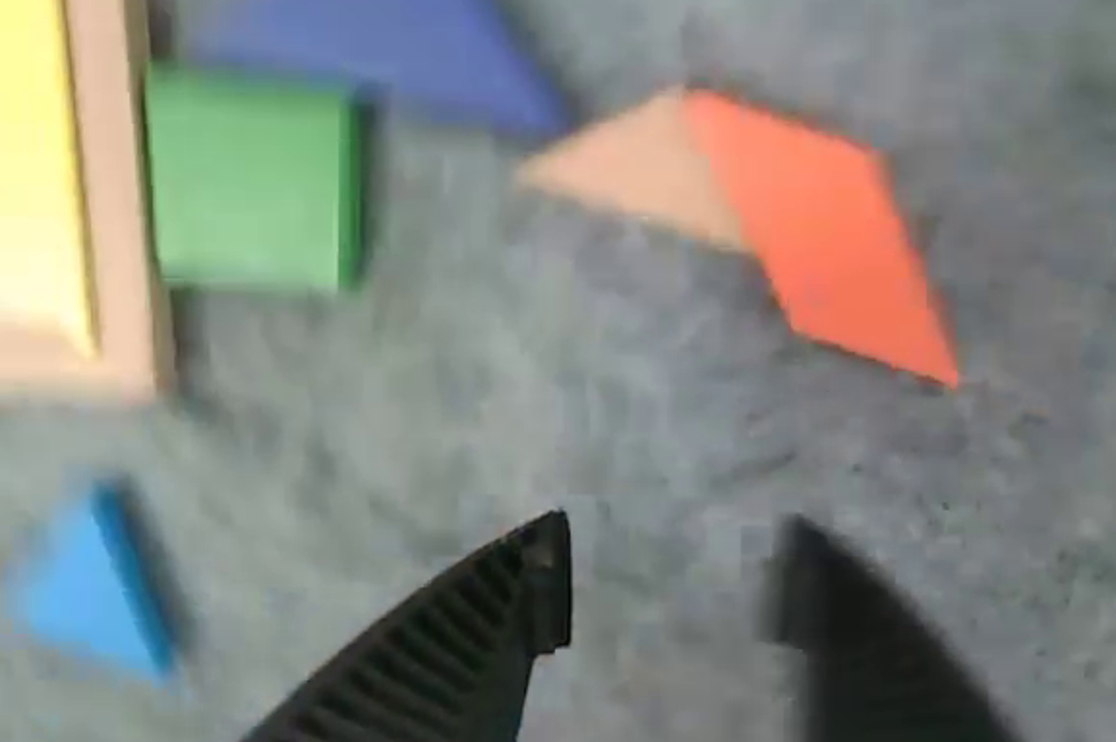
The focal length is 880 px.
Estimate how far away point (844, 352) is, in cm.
17.8
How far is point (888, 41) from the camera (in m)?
0.163
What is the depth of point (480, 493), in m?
0.183
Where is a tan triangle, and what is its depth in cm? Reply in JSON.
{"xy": [635, 169], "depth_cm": 16.0}
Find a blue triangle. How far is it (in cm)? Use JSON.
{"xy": [93, 582], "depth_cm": 17.9}
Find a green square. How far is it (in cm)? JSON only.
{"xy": [252, 178], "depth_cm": 15.7}
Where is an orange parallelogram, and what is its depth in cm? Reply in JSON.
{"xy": [828, 232], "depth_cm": 16.4}
